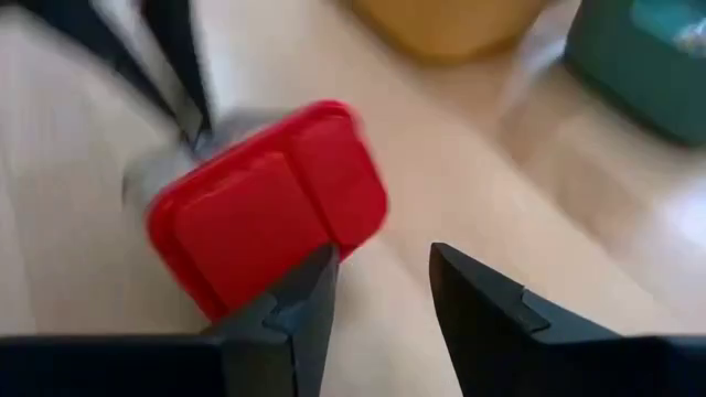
| distant one of the spot at pixel (368, 220), the spot at pixel (697, 277) | the spot at pixel (697, 277) |
| the spot at pixel (681, 298) z distance from camera | 6 inches |
| the spot at pixel (121, 329) depth | 6 inches |
